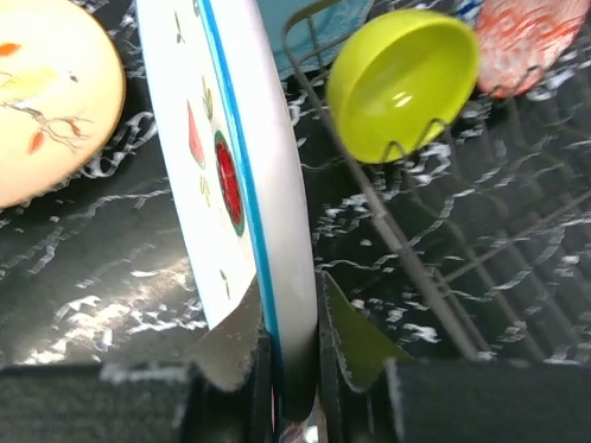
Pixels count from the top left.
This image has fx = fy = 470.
- Swinging the camera right or left: which one points it more at the red patterned bowl @ (537,5)? Return JSON.
- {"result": "right"}
- In a vertically flipped version of this photo, is the lime-yellow bowl @ (401,81) on the right or left? Return JSON.
- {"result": "right"}
